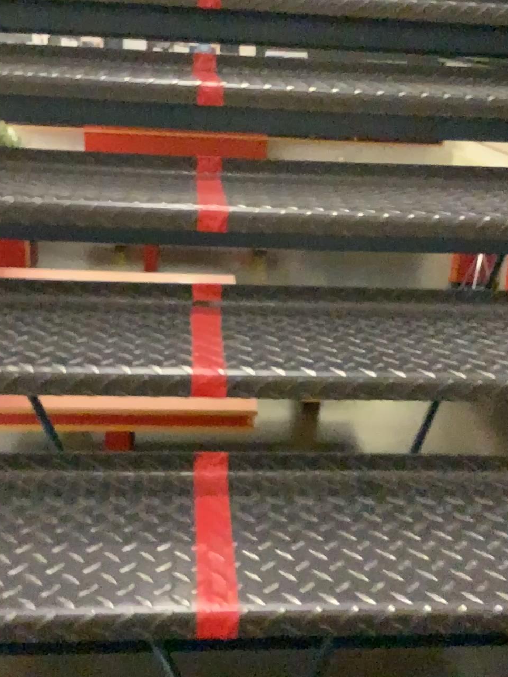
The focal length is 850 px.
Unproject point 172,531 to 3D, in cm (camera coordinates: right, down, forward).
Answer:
(-11, 26, 112)

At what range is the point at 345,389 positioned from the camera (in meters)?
1.20

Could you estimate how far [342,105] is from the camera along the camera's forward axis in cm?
165

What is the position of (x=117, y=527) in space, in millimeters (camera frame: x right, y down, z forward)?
(-181, 251, 1118)

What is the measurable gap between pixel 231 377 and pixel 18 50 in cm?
102

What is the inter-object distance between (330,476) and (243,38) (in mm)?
1142

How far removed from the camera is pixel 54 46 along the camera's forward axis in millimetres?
1849

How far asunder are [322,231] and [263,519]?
509 mm

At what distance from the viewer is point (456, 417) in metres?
1.29

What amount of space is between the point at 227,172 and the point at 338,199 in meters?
0.26

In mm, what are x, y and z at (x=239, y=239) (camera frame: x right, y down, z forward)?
(-24, -168, 1448)

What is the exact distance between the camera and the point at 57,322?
1332 mm

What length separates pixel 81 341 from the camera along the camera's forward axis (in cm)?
127

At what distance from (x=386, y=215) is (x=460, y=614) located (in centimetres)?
68

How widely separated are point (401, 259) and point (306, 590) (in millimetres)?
748

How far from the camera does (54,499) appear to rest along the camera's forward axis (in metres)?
1.17

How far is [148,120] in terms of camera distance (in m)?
1.62

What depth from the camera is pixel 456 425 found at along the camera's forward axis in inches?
50.8
